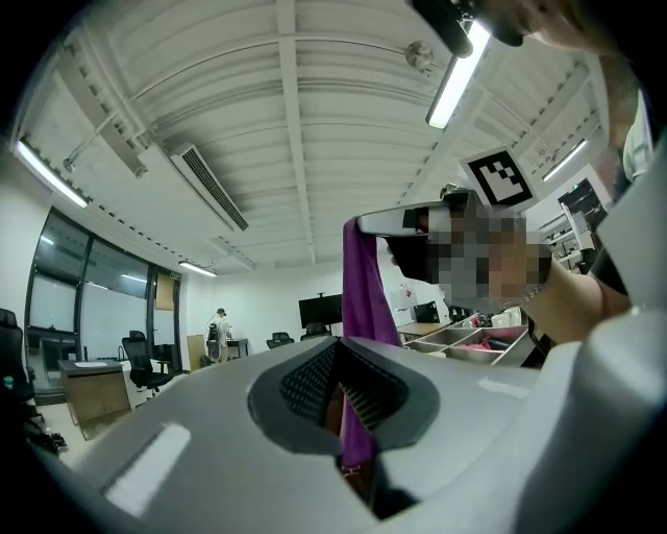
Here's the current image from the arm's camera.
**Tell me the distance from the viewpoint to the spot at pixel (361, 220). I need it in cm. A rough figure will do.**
~18 cm

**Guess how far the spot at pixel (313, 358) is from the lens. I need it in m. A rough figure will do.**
~0.08 m

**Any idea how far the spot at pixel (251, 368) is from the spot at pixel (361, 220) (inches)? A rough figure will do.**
~7 in

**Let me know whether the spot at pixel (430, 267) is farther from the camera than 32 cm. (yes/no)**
no

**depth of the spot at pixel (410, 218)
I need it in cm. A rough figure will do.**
~16 cm

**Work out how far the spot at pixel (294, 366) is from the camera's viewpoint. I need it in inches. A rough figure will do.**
~3 in

